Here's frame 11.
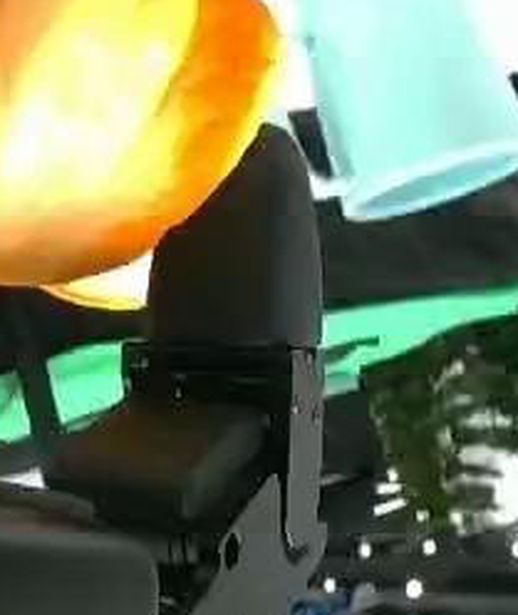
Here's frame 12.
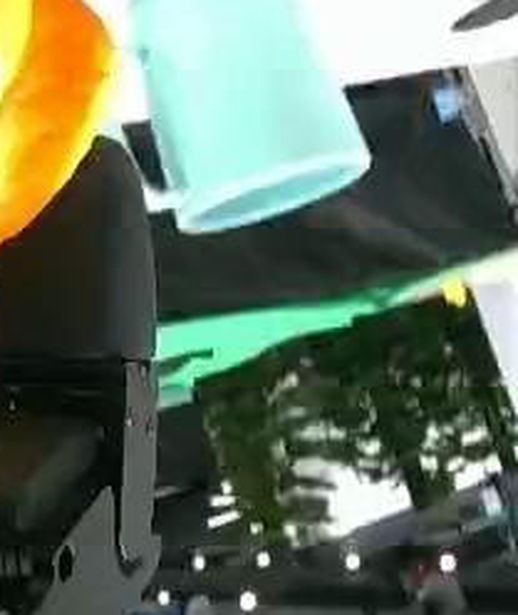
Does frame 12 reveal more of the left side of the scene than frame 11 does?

no

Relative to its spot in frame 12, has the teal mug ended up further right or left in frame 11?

right

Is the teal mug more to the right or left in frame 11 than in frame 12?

right

